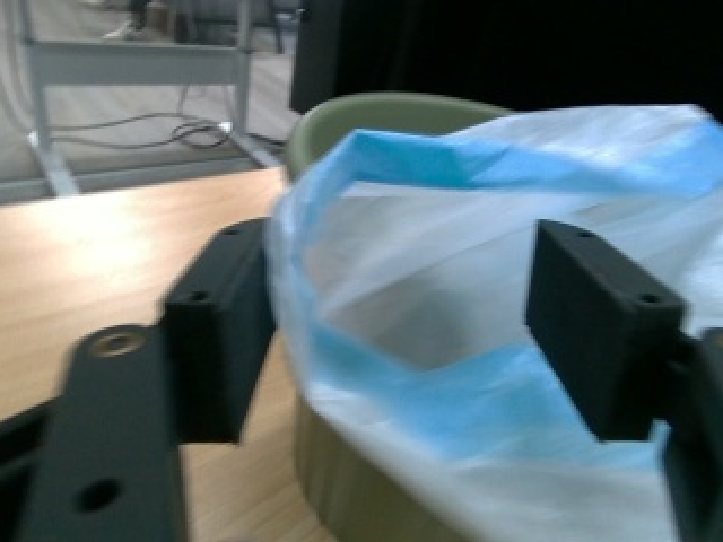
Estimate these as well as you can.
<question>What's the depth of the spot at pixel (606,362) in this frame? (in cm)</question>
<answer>8.3cm or so.</answer>
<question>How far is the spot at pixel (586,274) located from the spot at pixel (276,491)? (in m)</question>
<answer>approx 0.250m</answer>
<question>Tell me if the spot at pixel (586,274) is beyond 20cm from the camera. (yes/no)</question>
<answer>no</answer>
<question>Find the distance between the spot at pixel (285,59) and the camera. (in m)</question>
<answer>I'd estimate 3.475m.</answer>
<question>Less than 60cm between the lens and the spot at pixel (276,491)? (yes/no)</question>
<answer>yes</answer>
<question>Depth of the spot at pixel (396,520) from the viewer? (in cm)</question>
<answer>It's roughly 22.6cm from the lens.</answer>
